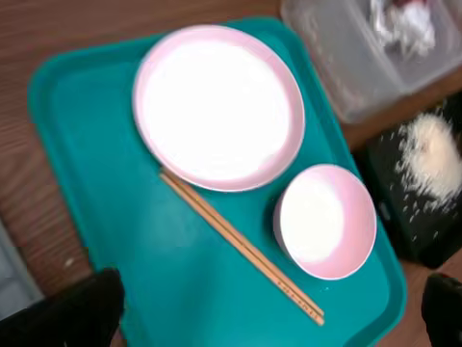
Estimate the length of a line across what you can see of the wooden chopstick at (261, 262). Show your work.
Real size ~ 24.3 cm
Endpoints: (162, 170), (324, 320)
Size in the image = sqrt((324 - 162)**2 + (320 - 170)**2) = 221 px
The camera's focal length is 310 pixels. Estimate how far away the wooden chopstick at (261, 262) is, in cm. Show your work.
Distance from the camera = focal length * real size / size in the image = 310 * 24.3 / 221 = 34.1 cm
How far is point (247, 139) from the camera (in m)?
0.358
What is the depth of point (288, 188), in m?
0.326
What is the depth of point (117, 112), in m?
0.312
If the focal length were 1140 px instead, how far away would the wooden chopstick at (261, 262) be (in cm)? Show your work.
Distance from the camera = focal length * real size / size in the image = 1140 * 24.3 / 221 = 125.3 cm
